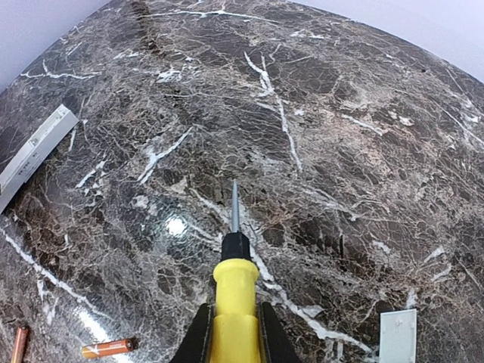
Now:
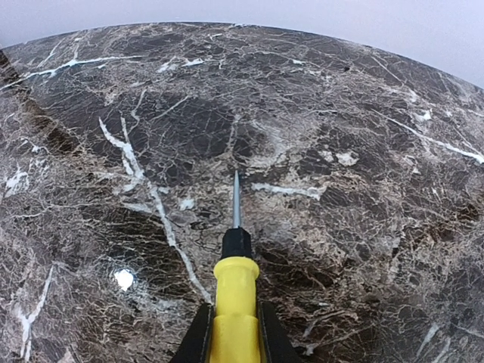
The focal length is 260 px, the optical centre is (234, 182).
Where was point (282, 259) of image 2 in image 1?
[350, 158]
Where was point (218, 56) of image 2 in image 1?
[334, 37]
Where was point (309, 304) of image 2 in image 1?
[360, 189]
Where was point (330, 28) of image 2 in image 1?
[421, 40]
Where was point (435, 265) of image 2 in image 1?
[450, 208]
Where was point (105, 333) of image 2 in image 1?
[221, 170]
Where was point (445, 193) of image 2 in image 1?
[471, 169]
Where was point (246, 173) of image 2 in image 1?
[340, 107]
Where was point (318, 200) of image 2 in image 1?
[380, 135]
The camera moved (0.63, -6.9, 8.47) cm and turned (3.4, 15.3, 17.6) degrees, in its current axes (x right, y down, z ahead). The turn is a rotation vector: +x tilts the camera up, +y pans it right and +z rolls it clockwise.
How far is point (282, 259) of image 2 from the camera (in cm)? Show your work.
Same point in image 1: (350, 158)
Lens distortion: too large to triangulate
Estimated depth ~ 13.4 cm
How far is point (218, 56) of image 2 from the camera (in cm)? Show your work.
Same point in image 1: (334, 37)
Lens distortion: too large to triangulate
Estimated depth ~ 22.5 cm
